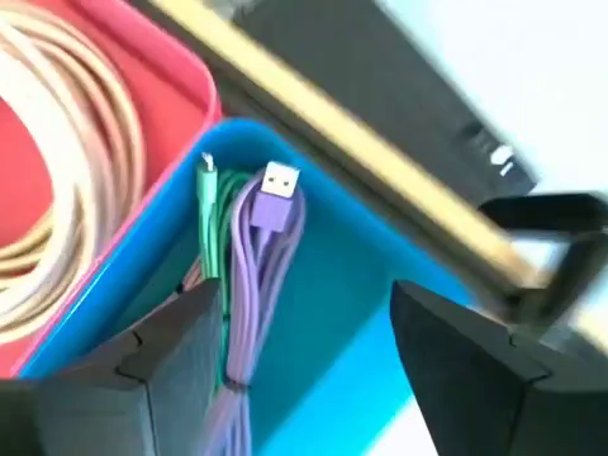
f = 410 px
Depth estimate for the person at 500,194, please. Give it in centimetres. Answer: person not visible
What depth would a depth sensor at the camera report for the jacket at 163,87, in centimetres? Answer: no jacket visible
